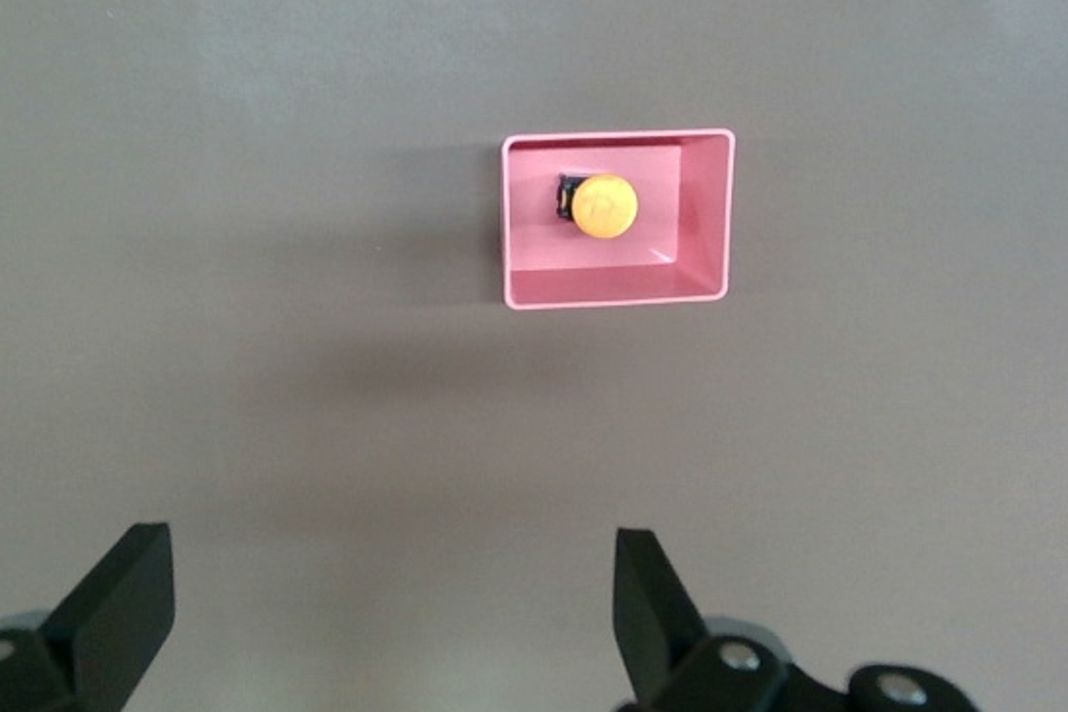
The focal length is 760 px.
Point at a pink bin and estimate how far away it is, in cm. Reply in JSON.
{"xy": [672, 259], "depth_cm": 54.7}
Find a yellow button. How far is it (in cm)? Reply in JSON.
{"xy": [604, 207], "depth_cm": 45.3}
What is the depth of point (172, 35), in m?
0.491
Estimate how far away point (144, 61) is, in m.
0.493
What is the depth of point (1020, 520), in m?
0.616
